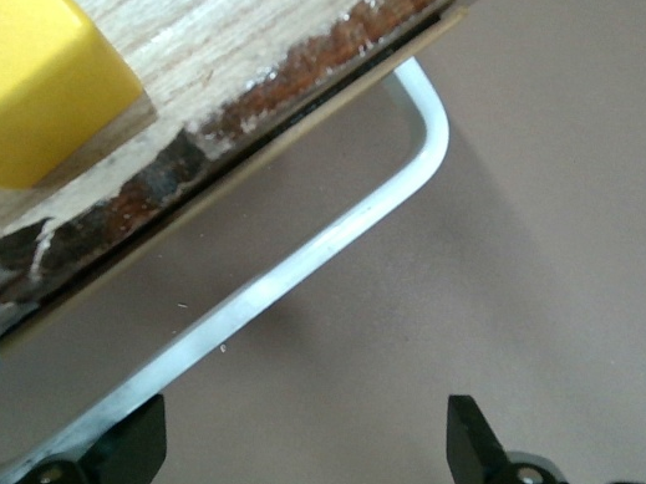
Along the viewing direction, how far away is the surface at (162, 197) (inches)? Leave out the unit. 3.8
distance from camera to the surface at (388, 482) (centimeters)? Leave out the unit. 28.1
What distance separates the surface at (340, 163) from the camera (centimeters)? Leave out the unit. 27.7
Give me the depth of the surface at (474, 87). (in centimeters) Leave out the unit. 28.7
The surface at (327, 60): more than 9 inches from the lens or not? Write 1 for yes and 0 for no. 0
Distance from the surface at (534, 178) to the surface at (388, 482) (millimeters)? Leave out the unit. 202
